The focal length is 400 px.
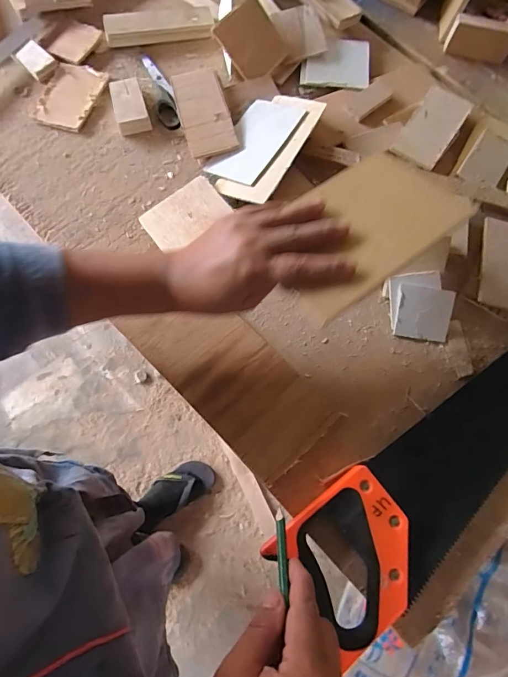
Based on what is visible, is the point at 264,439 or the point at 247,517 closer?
the point at 264,439

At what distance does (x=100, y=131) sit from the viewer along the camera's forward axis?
49.4 centimetres

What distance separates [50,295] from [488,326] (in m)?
0.432

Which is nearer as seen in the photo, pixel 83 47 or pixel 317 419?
pixel 317 419

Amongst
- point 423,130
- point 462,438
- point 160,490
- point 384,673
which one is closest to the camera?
point 462,438

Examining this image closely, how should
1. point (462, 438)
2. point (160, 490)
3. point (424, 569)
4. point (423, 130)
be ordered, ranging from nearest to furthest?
1. point (424, 569)
2. point (462, 438)
3. point (423, 130)
4. point (160, 490)

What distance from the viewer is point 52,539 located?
274 millimetres

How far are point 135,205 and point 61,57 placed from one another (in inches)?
9.22

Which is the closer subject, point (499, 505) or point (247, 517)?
point (499, 505)

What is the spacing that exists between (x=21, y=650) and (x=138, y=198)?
41.8 centimetres

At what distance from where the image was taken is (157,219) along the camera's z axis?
1.482ft

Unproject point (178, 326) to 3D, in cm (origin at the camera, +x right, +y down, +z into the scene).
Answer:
(-7.9, -1.2, 42.4)

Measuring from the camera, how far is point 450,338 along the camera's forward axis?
427 mm

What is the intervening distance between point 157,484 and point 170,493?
0.047m

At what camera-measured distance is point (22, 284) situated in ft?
1.000

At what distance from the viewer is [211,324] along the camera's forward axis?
16.70 inches

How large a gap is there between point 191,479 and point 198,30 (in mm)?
973

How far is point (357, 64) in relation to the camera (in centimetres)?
52.1

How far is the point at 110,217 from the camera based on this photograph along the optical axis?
18.29 inches

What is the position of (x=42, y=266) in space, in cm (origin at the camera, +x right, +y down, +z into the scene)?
(-16.4, -5.6, 31.2)

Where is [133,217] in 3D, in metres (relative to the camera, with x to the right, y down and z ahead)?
(-0.138, -0.140, 0.464)

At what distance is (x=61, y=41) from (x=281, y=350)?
492 mm

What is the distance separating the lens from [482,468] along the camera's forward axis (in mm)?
383
